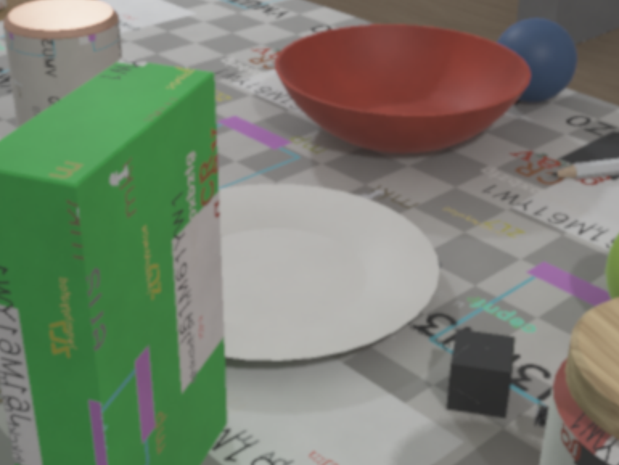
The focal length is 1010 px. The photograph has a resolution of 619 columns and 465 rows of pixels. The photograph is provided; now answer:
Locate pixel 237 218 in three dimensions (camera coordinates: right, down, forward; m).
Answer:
(-0.045, -0.009, 0.631)

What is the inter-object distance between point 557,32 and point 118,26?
1.122 ft

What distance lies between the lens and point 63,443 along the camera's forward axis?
1.194ft

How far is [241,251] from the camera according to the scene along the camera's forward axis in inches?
23.78

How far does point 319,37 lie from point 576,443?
558 millimetres

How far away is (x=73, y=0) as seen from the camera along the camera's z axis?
67.9cm

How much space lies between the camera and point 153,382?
38.6 cm

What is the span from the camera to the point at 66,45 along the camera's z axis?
0.630 metres

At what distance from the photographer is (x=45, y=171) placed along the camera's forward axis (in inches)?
12.31

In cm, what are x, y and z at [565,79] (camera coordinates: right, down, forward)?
(20.0, -12.0, 79.0)

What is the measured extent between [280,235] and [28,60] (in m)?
0.195

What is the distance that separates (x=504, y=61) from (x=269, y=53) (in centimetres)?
23.2

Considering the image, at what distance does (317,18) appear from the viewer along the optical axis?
100.0 cm

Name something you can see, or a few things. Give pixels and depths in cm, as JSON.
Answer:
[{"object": "box", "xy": [106, 308], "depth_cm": 33.9}, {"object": "block", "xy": [481, 374], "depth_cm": 47.1}, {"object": "ball", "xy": [542, 57], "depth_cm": 77.6}]

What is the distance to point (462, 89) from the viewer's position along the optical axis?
798 millimetres
